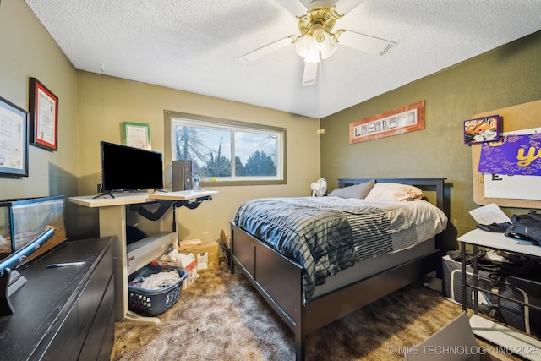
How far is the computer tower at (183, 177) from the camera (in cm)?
217.2
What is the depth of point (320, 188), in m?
3.324
